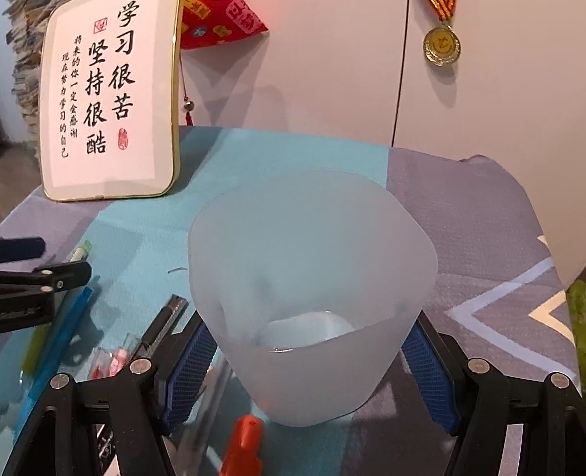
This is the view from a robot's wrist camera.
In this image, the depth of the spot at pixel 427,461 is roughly 10.8 centimeters.
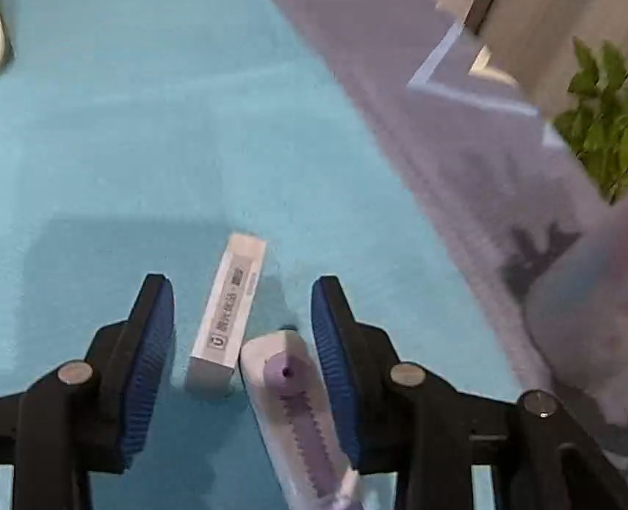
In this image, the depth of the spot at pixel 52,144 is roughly 18.2 centimeters.
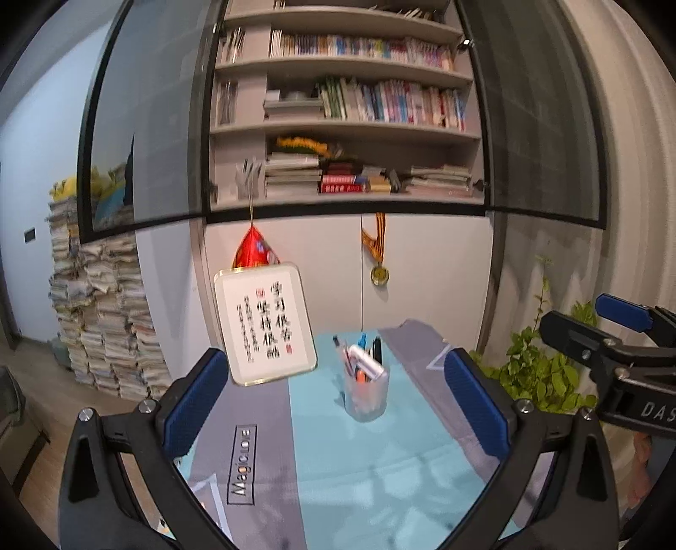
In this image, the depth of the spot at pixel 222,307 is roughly 49.2 centimeters.
